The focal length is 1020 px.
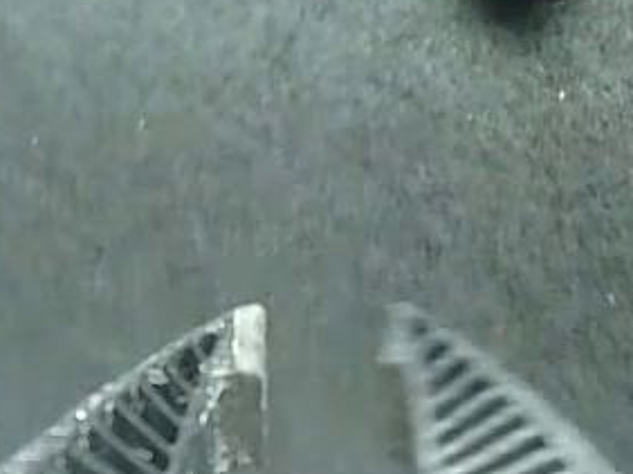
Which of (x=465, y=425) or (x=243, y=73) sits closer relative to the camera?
(x=465, y=425)

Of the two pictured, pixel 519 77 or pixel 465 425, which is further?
pixel 519 77

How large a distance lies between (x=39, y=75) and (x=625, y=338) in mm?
105

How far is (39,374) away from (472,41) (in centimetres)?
8.8

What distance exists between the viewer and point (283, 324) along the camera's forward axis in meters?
0.162

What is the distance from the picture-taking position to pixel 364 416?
6.40 inches

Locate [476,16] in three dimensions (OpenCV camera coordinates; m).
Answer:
(0.027, -0.038, 0.172)

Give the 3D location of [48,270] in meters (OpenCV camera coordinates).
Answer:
(-0.041, 0.005, 0.156)

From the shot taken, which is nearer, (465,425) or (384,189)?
(465,425)

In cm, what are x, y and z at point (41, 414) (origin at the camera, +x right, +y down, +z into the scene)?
(-4.1, 2.6, 15.4)

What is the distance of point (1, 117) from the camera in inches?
6.20

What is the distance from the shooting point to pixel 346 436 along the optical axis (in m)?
0.162

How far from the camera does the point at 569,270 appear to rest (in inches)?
6.72

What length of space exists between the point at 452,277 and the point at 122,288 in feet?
0.174

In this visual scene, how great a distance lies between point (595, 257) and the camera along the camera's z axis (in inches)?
6.76

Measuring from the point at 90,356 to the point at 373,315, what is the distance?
44 millimetres

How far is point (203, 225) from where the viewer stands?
16.1 centimetres

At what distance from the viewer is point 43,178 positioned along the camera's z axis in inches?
6.21

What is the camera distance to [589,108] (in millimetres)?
174

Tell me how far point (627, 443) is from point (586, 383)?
1.2cm

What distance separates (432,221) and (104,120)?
55 millimetres
